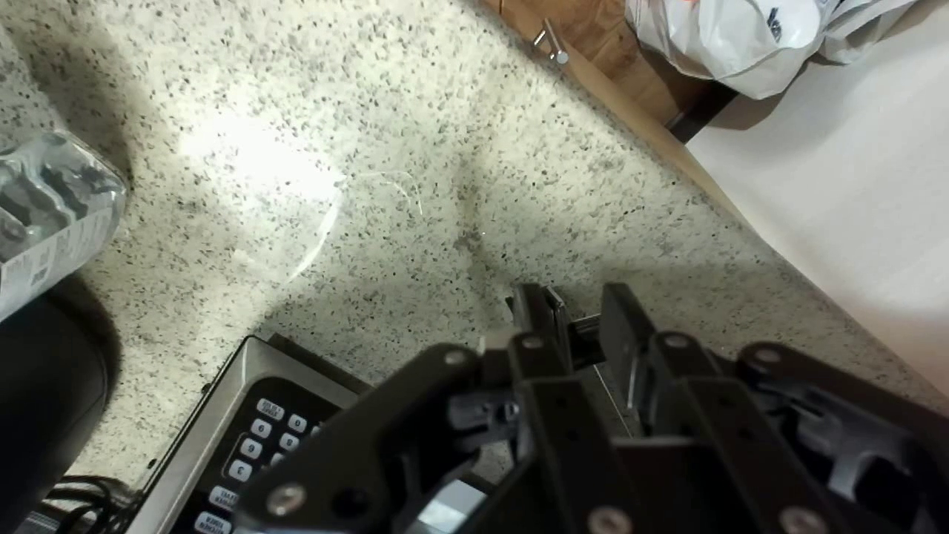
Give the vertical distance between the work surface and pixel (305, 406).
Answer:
Roughly 63 millimetres.
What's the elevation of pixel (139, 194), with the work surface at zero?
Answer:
Roughly 0 millimetres.
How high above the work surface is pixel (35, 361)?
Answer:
Roughly 61 millimetres.
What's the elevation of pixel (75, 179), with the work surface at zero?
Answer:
Roughly 23 millimetres.
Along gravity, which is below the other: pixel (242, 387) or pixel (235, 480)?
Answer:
Pixel (242, 387).
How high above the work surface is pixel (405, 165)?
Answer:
Roughly 0 millimetres.
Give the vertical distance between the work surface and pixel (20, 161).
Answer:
Roughly 35 millimetres.
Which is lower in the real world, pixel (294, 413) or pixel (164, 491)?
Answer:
Pixel (294, 413).
